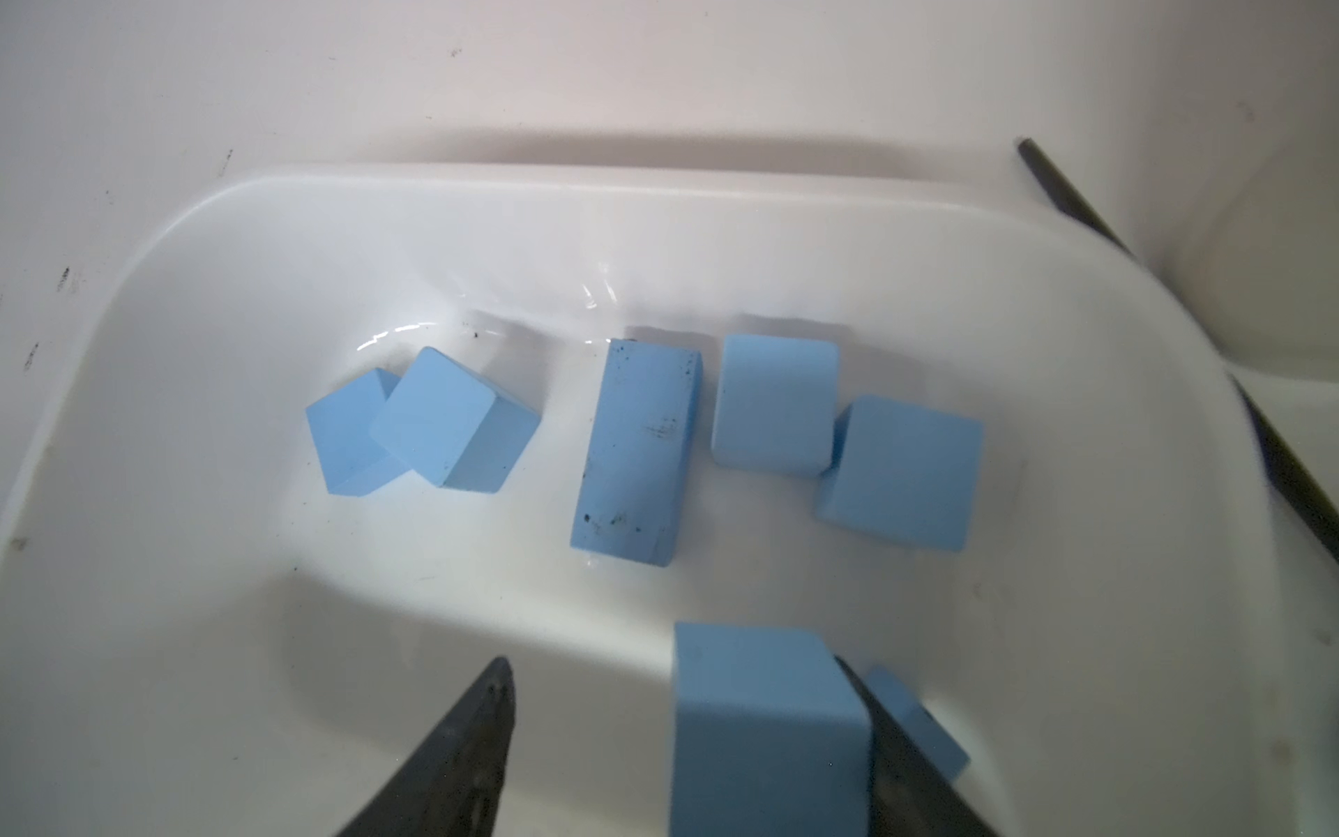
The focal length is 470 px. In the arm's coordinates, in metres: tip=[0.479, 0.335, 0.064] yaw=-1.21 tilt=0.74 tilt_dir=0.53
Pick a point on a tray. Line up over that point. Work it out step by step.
Tray: pixel (217, 217)
Going straight down, the gripper lands at: (691, 640)
Gap right in the picture ≈ -0.112 m
Gap up in the picture ≈ 0.097 m
Picture right, in the arm's axes = (cos(yaw), sin(yaw)) = (cos(-1.21), sin(-1.21)) = (0.353, -0.936)
Picture up, in the arm's axes = (-sin(yaw), cos(yaw)) = (0.936, 0.353)
Move = gap right × picture right + gap up × picture up = -0.112 × (0.353, -0.936) + 0.097 × (0.936, 0.353) = (0.051, 0.139) m
Goal = tip + move = (0.479, 0.335) + (0.051, 0.139) = (0.530, 0.474) m
Length of the move = √(0.051² + 0.139²) = 0.148 m
Already lined up (within 0.02 m)? 0.148 ≥ 0.02, so no
